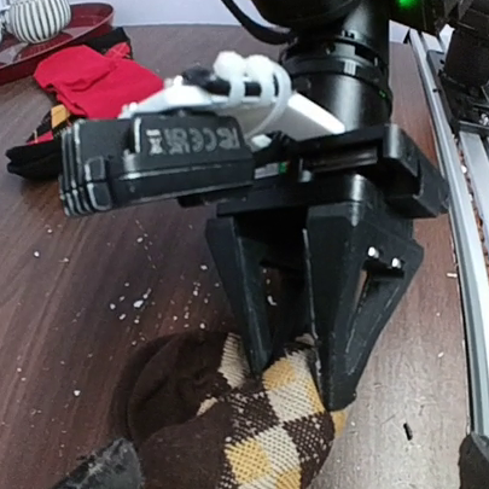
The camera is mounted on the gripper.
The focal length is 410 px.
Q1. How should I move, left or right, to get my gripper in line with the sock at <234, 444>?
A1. That's left.

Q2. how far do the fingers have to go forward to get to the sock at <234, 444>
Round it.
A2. I'd say 0.02 m.

